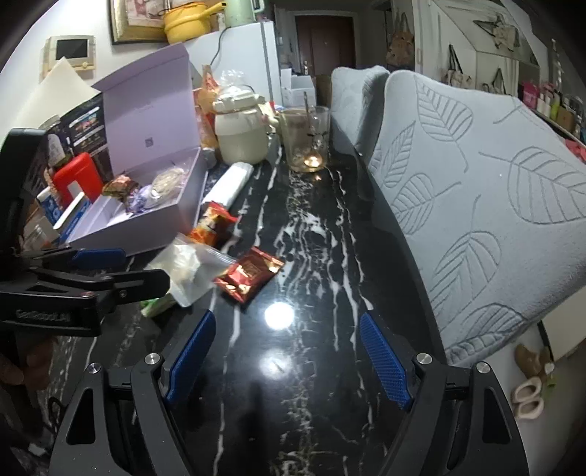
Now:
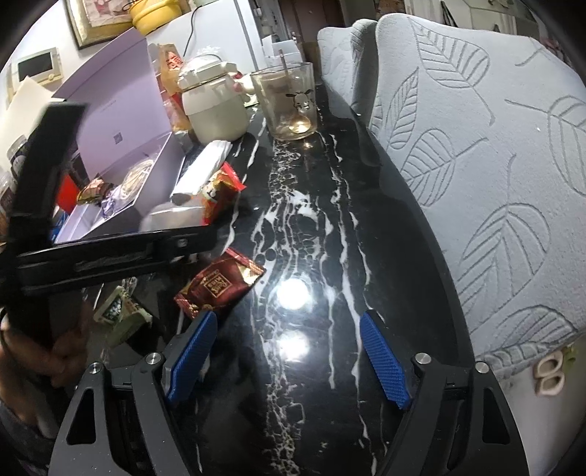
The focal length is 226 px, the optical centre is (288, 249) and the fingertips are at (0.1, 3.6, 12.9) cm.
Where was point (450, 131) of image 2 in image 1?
[433, 175]
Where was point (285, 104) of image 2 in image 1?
[302, 139]
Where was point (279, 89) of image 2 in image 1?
[298, 125]
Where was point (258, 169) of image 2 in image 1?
[276, 192]
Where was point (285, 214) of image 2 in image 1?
[301, 229]
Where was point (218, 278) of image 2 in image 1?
[250, 267]
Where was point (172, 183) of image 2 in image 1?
[198, 193]
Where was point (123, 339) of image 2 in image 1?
[152, 315]
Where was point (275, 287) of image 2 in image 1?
[293, 280]
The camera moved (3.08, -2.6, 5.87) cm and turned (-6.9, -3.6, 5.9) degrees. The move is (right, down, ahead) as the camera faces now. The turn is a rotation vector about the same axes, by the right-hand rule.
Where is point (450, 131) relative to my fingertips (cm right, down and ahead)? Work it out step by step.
In image 1: (433, 175)
Lens distortion: too large to triangulate
Estimated depth ≈ 17.7 cm
Right of the camera ≈ 18.1 cm
Down from the camera ≈ -13.2 cm
Offset = (right, down, depth) − fingertips = (18.1, -13.2, 17.7) − (0.1, 3.6, 12.9) = (18.0, -16.8, 4.8) cm
Between the fingers? no
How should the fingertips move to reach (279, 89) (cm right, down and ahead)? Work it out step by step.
In image 1: (298, 125)
Lens distortion: too large to triangulate
Estimated depth ≈ 23.3 cm
Right of the camera ≈ -1.1 cm
Down from the camera ≈ -20.4 cm
Offset = (right, down, depth) − fingertips = (-1.1, -20.4, 23.3) − (0.1, 3.6, 12.9) = (-1.2, -24.0, 10.4) cm
Between the fingers? no
